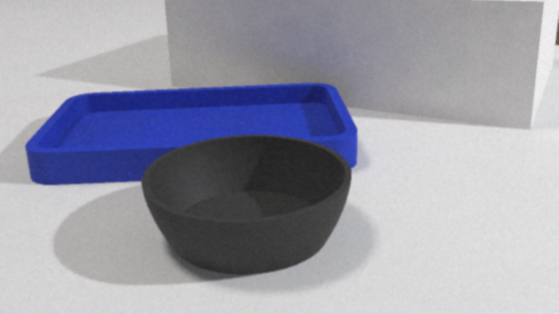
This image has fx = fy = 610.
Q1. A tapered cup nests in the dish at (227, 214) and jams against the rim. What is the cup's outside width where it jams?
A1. approx. 8.0 cm

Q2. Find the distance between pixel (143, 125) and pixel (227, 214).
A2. approx. 12.4 cm

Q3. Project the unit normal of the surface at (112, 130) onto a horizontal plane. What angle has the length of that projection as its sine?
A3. approx. 0°

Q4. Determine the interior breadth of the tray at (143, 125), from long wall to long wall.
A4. approx. 9.3 cm

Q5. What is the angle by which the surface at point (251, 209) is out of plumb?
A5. approx. 90°

